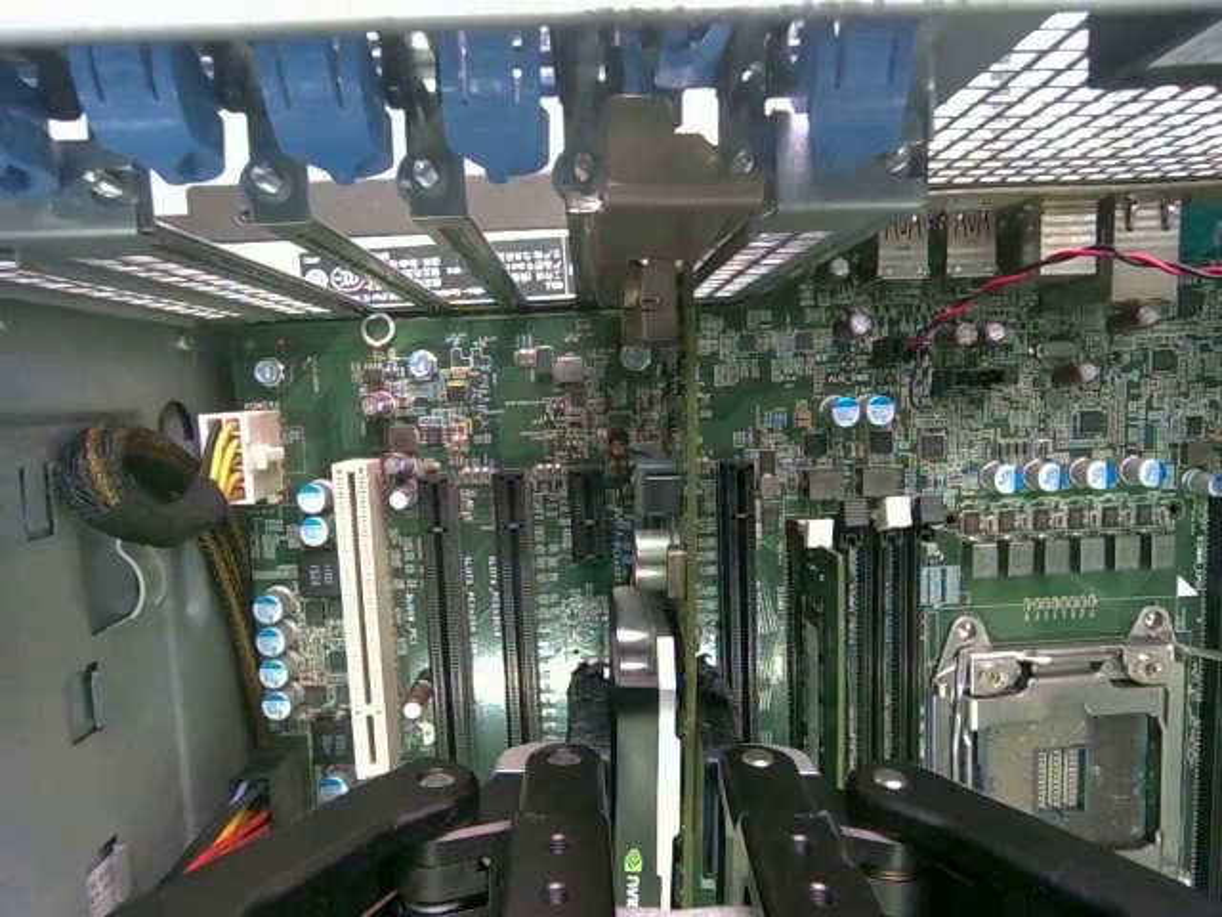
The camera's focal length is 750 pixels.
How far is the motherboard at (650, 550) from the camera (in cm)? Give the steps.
Physical size ≈ 27.4 cm
Endpoints: (253, 533), (1206, 574)
Size in the image = √((1206 − 253)² + (574 − 533)²) = 954 px
Depth = focal length × physical size / size in the image = 750 × 27.4 / 954 = 21.5 cm
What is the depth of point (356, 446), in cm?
20.7
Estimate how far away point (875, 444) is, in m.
0.211
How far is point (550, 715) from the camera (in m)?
0.216
